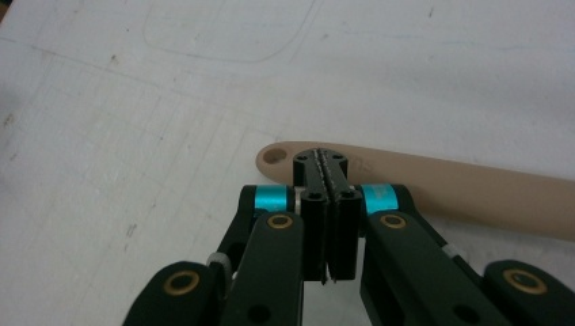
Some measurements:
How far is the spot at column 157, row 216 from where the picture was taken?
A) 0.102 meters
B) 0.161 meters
B)
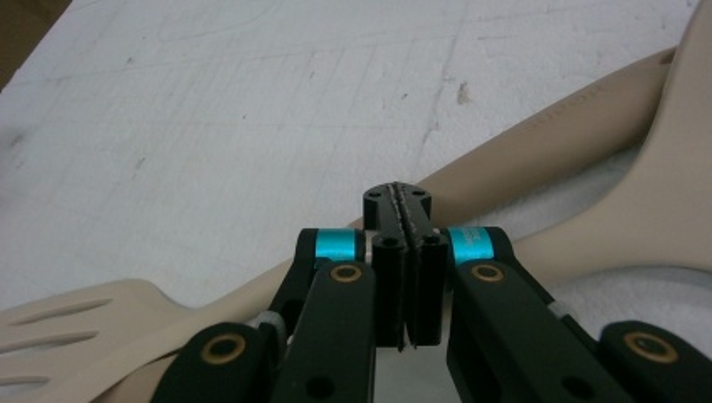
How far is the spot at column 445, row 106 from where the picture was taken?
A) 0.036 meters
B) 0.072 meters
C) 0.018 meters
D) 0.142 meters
D)
